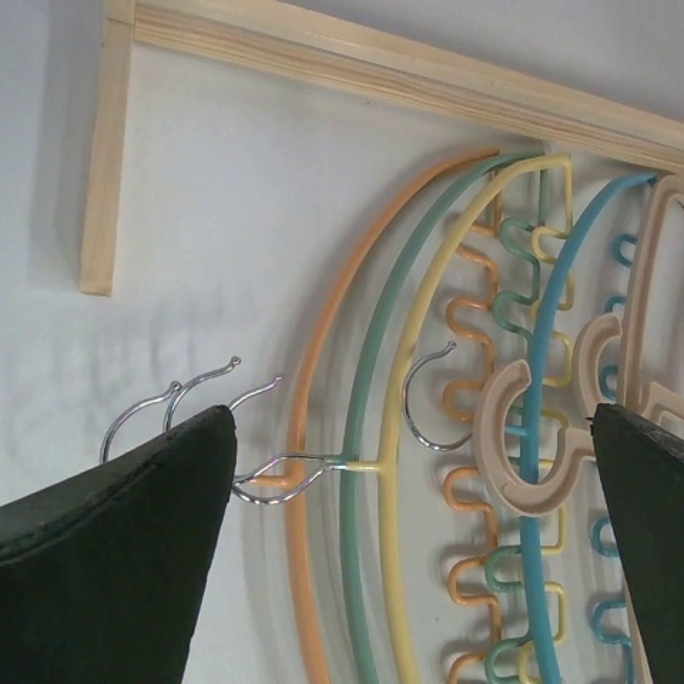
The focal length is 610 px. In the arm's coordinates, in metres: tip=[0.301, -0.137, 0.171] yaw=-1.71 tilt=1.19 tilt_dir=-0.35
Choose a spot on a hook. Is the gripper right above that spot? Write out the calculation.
Hook: at (432, 445)
Where the gripper would land: (267, 460)
Error right in the image ~ 0.075 m
Error up in the image ~ 0.007 m
Image right, in the arm's axes = (cos(yaw), sin(yaw)) = (cos(-1.71), sin(-1.71)) = (-0.139, -0.990)
Image up, in the arm's axes = (-sin(yaw), cos(yaw)) = (0.990, -0.139)
Move = error right * image right + error up * image up = 0.075 * (-0.139, -0.990) + 0.007 * (0.990, -0.139) = (-0.003, -0.075) m
New position = tip + move = (0.301, -0.137) + (-0.003, -0.075) = (0.298, -0.212) m
Length of the move = sqrt((-0.003)**2 + (-0.075)**2) = 0.075 m
Lined up (within 0.02 m)? 0.075 >= 0.02, so no
